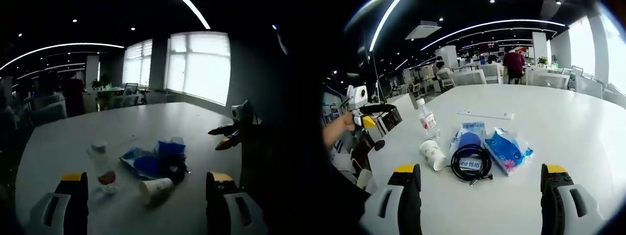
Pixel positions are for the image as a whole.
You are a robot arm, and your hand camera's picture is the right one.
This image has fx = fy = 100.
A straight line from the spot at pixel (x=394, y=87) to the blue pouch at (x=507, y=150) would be 241.4 inches long.
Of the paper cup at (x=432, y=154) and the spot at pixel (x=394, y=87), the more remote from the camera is the spot at pixel (x=394, y=87).
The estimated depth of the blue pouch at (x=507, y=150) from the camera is 11.0 inches.
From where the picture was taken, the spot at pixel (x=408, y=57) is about 166.1 inches away.
